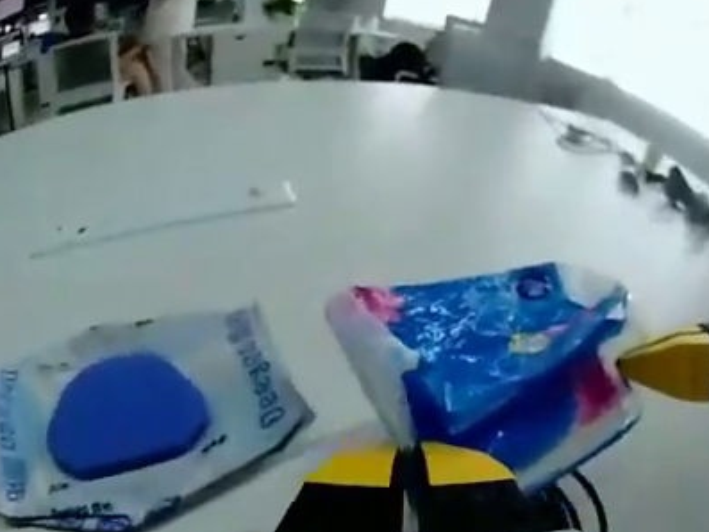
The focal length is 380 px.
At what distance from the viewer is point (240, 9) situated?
418.4 cm

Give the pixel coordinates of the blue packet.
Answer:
(497,361)

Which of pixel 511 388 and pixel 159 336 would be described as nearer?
pixel 511 388

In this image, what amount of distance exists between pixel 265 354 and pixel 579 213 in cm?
47.7

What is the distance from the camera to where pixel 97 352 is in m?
0.206

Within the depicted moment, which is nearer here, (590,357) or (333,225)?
(590,357)

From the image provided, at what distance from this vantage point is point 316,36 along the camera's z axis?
271.7 cm

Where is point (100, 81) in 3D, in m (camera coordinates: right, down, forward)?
(-1.455, -1.039, 1.587)

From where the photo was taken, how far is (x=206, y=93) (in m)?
0.739

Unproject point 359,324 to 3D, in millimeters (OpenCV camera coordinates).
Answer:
(2, 22, 140)

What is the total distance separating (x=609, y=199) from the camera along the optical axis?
0.551m

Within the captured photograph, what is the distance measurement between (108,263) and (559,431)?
0.355 metres

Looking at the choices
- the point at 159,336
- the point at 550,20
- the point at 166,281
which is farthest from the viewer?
the point at 550,20

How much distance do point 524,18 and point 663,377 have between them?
296.4 centimetres

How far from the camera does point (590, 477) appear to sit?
0.178m

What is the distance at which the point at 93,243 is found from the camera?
1.015ft

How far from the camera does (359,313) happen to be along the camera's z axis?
14.3cm

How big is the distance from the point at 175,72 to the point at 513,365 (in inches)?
102.94
